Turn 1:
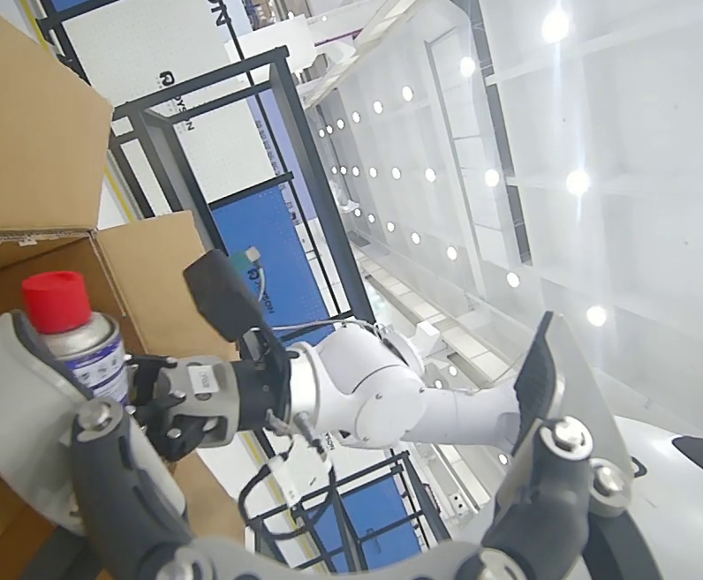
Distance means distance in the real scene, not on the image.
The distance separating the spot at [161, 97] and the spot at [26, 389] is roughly 0.94 meters.
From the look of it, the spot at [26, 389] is 0.09 meters from the camera.
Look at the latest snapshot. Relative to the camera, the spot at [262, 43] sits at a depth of 6.44 meters.
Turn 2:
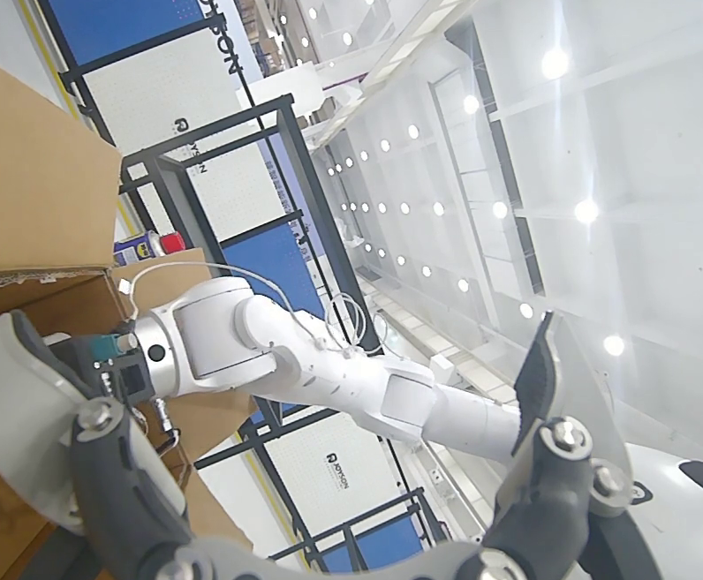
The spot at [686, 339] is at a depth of 4.74 meters.
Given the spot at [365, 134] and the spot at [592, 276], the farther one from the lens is the spot at [365, 134].
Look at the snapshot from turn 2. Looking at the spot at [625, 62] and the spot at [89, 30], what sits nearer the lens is the spot at [89, 30].
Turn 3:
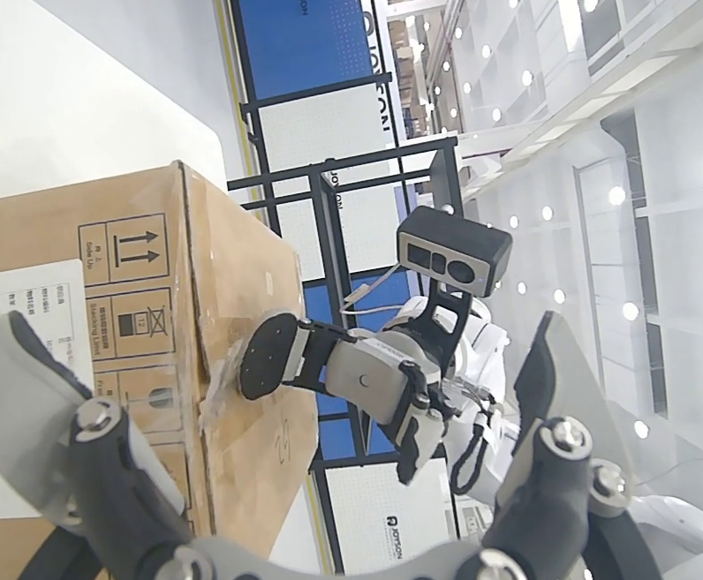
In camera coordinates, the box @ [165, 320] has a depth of 0.20 meters.
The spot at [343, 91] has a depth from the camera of 3.05 meters.
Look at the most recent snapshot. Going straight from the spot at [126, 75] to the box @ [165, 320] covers 0.41 meters.
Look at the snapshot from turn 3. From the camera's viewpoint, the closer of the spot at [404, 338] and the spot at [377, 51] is the spot at [404, 338].
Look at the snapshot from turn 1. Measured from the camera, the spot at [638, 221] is 4.90 meters away.
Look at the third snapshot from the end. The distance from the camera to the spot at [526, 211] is 6.32 meters.
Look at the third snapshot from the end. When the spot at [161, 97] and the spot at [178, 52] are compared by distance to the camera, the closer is the spot at [161, 97].
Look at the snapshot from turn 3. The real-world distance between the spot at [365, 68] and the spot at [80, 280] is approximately 3.23 meters.
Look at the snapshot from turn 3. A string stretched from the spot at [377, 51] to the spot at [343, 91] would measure 0.36 meters.
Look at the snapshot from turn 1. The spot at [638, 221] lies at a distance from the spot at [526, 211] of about 1.64 meters.
